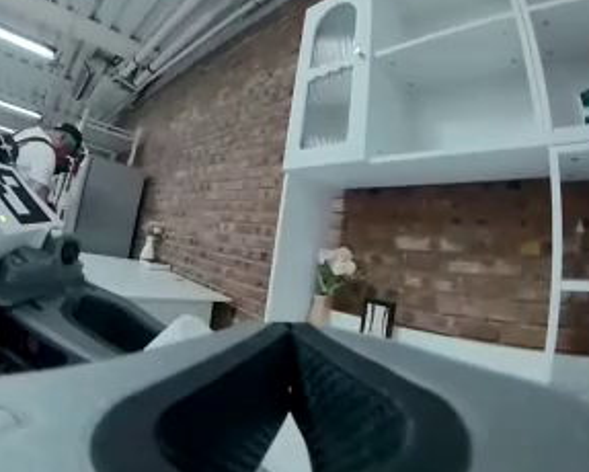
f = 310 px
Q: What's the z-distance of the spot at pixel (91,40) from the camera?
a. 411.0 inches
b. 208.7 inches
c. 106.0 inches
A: c
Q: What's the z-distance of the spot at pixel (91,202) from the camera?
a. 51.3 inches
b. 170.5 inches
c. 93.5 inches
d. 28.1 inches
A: c
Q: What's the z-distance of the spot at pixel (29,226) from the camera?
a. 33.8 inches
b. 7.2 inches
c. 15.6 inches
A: b
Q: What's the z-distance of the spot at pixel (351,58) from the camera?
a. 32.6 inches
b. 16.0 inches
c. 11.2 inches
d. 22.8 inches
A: a
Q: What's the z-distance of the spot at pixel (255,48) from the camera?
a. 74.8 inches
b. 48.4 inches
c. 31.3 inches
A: a
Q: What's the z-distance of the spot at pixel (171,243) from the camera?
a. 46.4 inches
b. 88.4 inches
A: b
